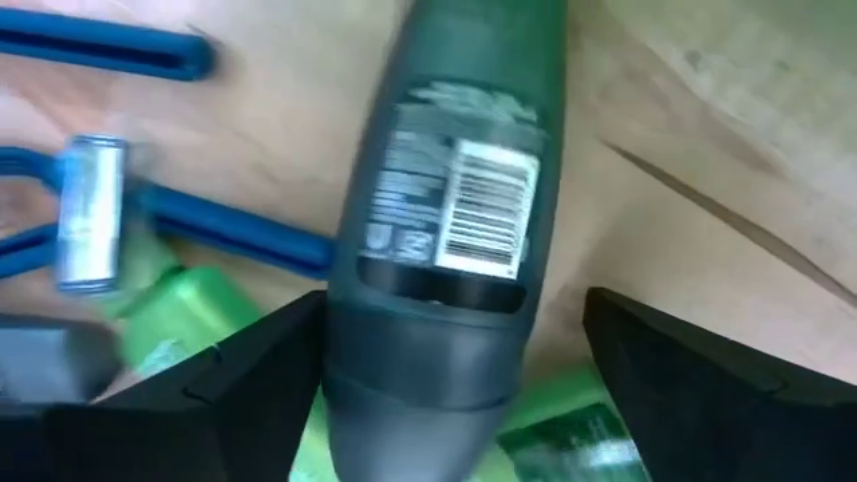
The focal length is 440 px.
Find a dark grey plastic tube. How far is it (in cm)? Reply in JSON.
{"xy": [449, 229], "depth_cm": 7.4}
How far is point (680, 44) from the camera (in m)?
0.09
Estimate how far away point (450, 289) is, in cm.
7.5
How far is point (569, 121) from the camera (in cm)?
9.8
